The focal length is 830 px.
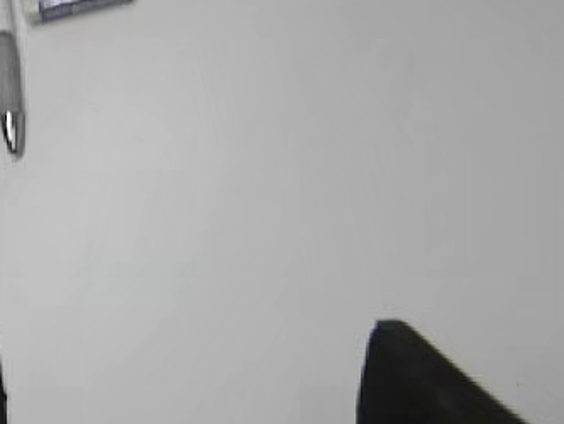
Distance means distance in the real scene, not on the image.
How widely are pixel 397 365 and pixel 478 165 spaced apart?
0.852ft

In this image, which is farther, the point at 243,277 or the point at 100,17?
the point at 100,17

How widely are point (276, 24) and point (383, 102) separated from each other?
0.190 feet

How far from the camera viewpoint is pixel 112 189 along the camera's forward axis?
0.332 meters

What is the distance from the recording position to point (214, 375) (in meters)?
0.313

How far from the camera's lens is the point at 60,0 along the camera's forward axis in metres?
0.349

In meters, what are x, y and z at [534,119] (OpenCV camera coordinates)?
(0.105, -0.039, 0.365)

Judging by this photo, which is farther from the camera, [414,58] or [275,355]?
[414,58]

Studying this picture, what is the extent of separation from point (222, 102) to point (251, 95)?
0.042 feet

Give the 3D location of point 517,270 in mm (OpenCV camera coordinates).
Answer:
(92, 23, 341)

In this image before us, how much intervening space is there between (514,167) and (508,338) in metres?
0.072

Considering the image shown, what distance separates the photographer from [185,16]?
1.191ft

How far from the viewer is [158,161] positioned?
13.31 inches

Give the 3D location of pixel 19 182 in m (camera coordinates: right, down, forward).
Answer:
(-0.106, -0.012, 0.328)

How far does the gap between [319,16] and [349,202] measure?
8.8 cm

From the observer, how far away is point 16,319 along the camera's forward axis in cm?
31.1

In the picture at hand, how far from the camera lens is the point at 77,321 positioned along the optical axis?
31.3 centimetres

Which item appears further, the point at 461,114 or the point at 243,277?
the point at 461,114

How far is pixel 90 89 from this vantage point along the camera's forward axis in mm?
346

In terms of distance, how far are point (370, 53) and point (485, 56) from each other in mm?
50

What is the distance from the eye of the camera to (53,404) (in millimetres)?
303
